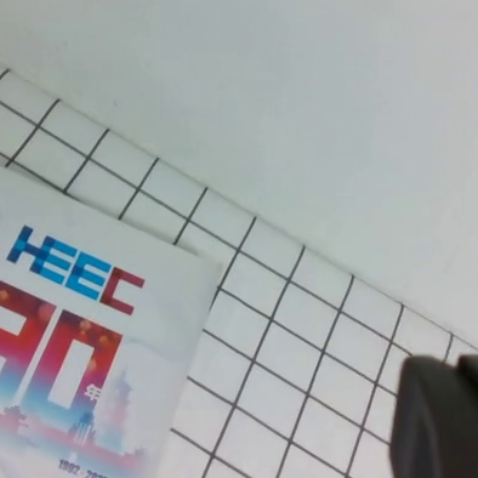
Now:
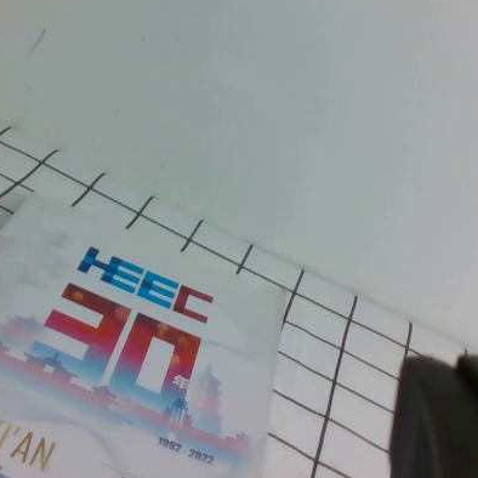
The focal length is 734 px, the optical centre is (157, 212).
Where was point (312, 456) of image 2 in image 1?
[209, 450]
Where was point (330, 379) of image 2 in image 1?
[250, 357]
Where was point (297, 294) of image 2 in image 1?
[241, 251]
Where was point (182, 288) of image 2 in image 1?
[114, 270]
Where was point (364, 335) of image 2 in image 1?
[299, 299]
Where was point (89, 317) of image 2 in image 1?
[11, 322]
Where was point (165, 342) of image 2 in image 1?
[85, 344]
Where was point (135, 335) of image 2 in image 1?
[55, 339]
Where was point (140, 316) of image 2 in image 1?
[64, 313]
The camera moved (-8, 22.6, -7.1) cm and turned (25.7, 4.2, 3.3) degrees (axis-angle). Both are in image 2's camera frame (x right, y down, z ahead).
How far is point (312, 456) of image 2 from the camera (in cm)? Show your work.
Match in image 1: (209, 450)
Lens distortion: small
Without the rotation = (209, 450) rotated by (-25.7, -4.2, -3.3) degrees = (191, 907)
Disparity in y = 907 − 456 = 451 px
Pixels from centre = 907 − 212 = 695 px
Depth = (focal length × move down − pixels from centre × move ahead) / disparity = (734 × 22.6 − 695 × (-7.1)) / 451 = (16588.4 − (-4934.5)) / 451 = 21522.9 / 451 = 47.7 cm
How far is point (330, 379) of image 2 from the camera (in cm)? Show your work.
Match in image 1: (250, 357)
Lens distortion: small
Without the rotation = (250, 357) rotated by (-25.7, -4.2, -3.3) degrees = (230, 753)
Disparity in y = 753 − 379 = 374 px
Pixels from centre = 753 − 212 = 541 px
Depth = (focal length × move down − pixels from centre × move ahead) / disparity = (734 × 22.6 − 541 × (-7.1)) / 374 = (16588.4 − (-3841.1)) / 374 = 20429.5 / 374 = 54.6 cm
